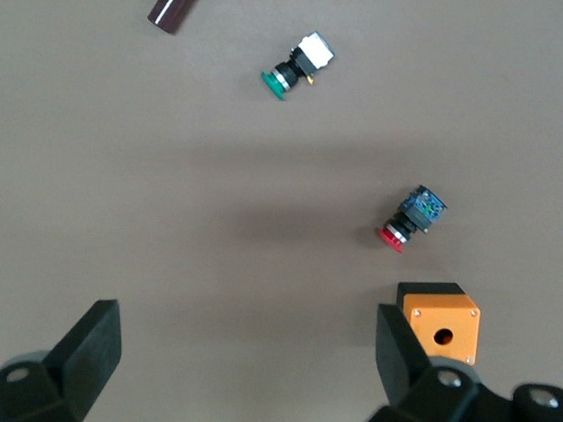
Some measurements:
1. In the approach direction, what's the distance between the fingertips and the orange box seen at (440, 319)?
302 mm
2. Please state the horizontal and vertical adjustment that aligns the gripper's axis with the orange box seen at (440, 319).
right: 191 mm, then down: 161 mm
